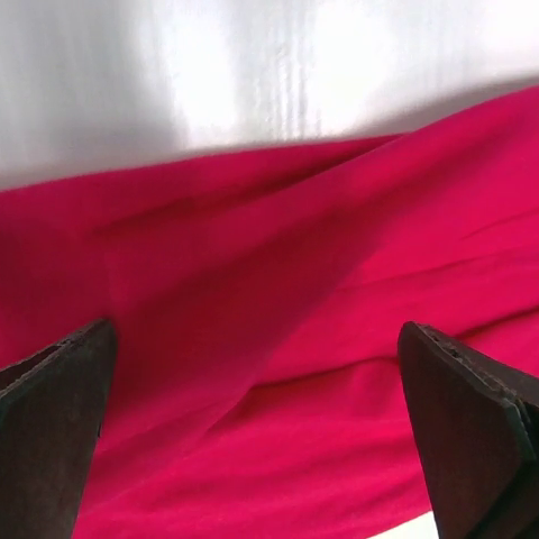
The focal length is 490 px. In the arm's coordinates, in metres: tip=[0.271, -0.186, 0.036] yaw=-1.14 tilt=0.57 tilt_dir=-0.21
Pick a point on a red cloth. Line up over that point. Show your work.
Red cloth: at (359, 258)
Where the gripper would land: (245, 306)
Offset right in the image ≈ 0.043 m
Offset up in the image ≈ 0.011 m
Image right, in the arm's axes = (cos(yaw), sin(yaw)) = (cos(-1.14), sin(-1.14)) = (0.418, -0.909)
Image up, in the arm's axes = (-sin(yaw), cos(yaw)) = (0.909, 0.418)
Move = offset right * image right + offset up * image up = 0.043 * (0.418, -0.909) + 0.011 * (0.909, 0.418) = (0.028, -0.034) m
New position = tip + move = (0.271, -0.186) + (0.028, -0.034) = (0.299, -0.220) m
Length of the move = sqrt(0.028^2 + (-0.034)^2) = 0.044 m
Lined up before moving (within 0.02 m)? 0.044 >= 0.02, so no
